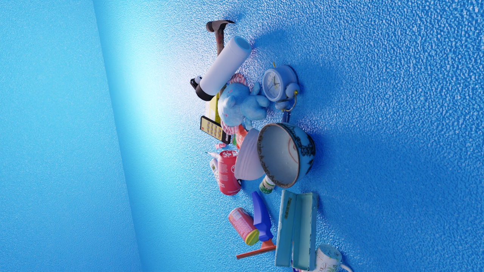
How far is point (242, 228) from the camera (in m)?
1.134
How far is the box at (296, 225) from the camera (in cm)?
85.2
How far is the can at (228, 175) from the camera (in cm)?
116.9
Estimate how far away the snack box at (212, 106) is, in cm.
121.3
